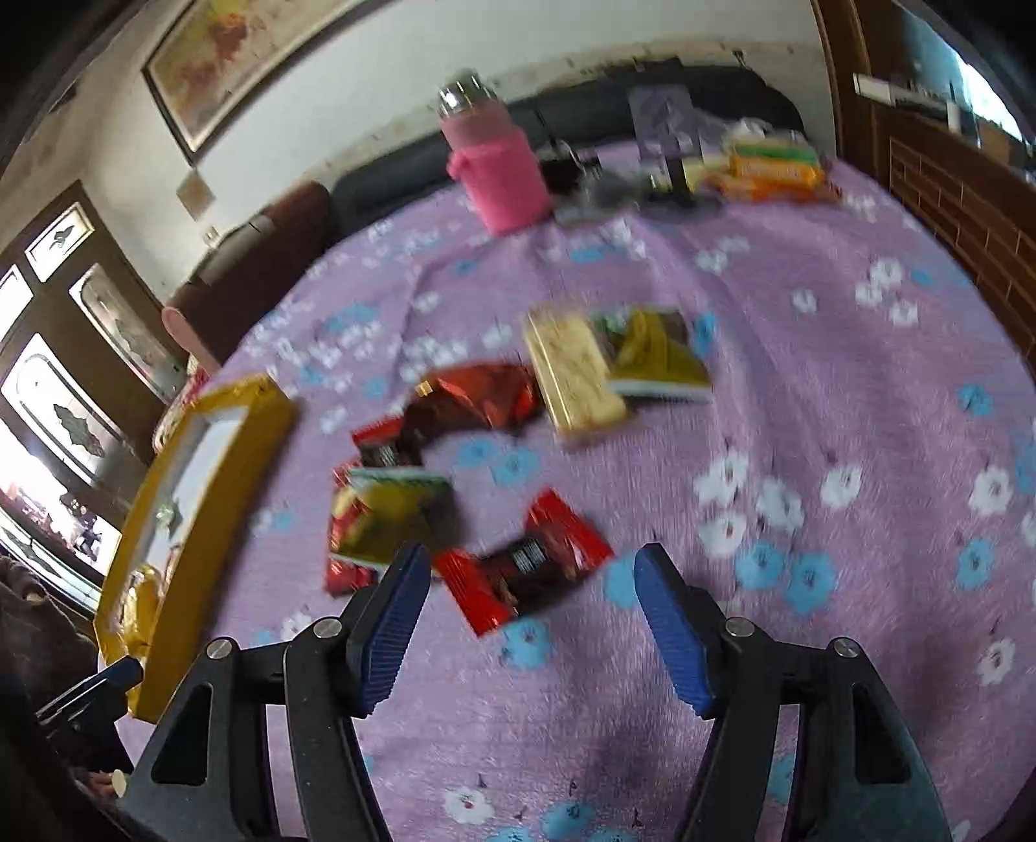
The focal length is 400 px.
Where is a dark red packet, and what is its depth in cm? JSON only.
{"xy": [509, 583], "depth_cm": 14.2}
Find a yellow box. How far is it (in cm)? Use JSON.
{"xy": [199, 469], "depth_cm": 33.3}
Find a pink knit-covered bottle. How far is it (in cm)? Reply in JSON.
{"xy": [494, 162], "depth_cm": 30.7}
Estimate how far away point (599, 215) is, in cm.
33.0
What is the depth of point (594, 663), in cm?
12.8
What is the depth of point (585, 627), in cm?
13.8
